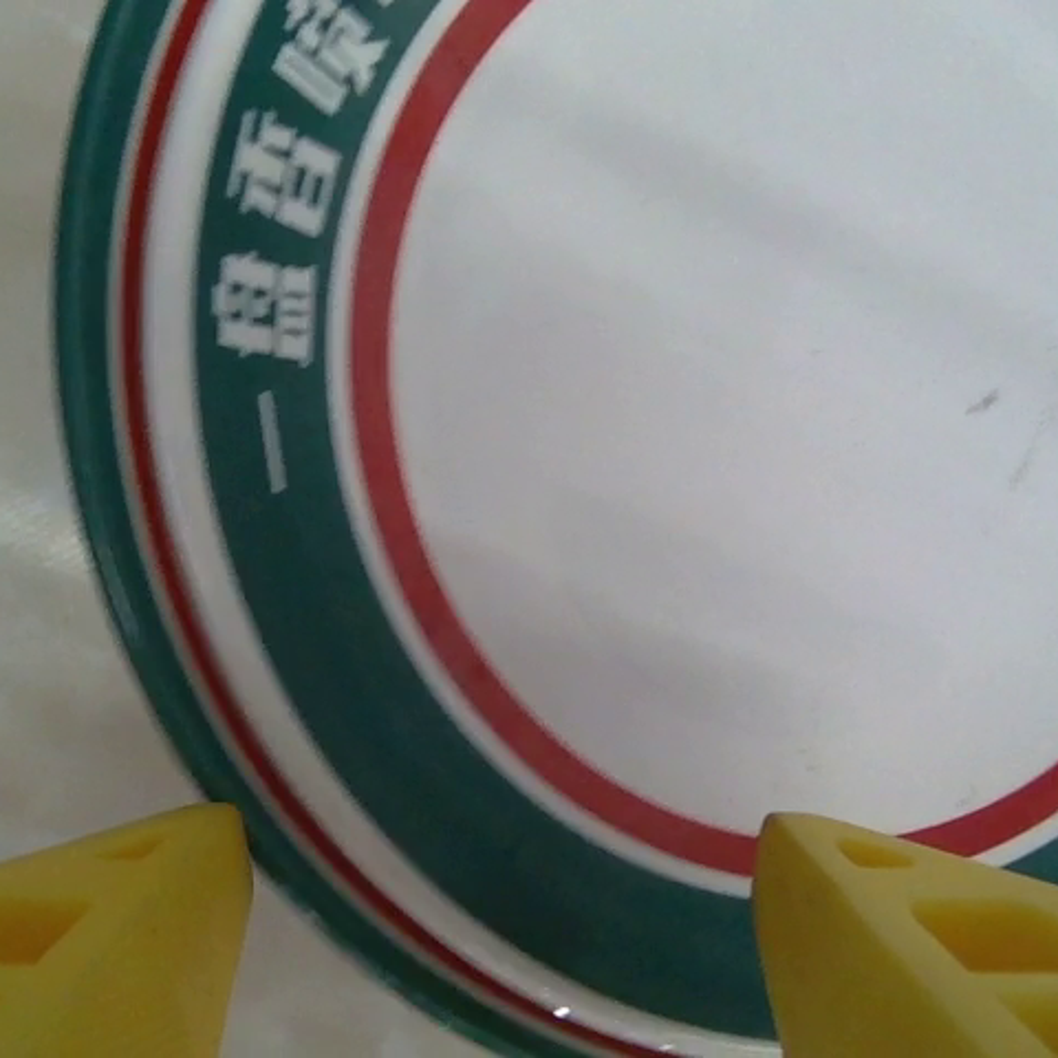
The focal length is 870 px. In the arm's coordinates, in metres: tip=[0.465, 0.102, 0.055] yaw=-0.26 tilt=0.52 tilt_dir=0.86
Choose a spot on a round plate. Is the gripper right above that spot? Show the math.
Round plate: at (638, 428)
Spot straight below the gripper: (480, 822)
Error right in the picture ≈ 0.023 m
Error up in the picture ≈ 0.049 m
Picture right, in the arm's axes = (cos(yaw), sin(yaw)) = (cos(-0.26), sin(-0.26)) = (0.966, -0.257)
Picture up, in the arm's axes = (-sin(yaw), cos(yaw)) = (0.257, 0.966)
Move = error right × picture right + error up × picture up = 0.023 × (0.966, -0.257) + 0.049 × (0.257, 0.966) = (0.035, 0.041) m
Target = tip + move = (0.465, 0.102) + (0.035, 0.041) = (0.500, 0.143) m
Length of the move = √(0.035² + 0.041²) = 0.054 m
Lined up (within 0.02 m)? 0.054 ≥ 0.02, so no
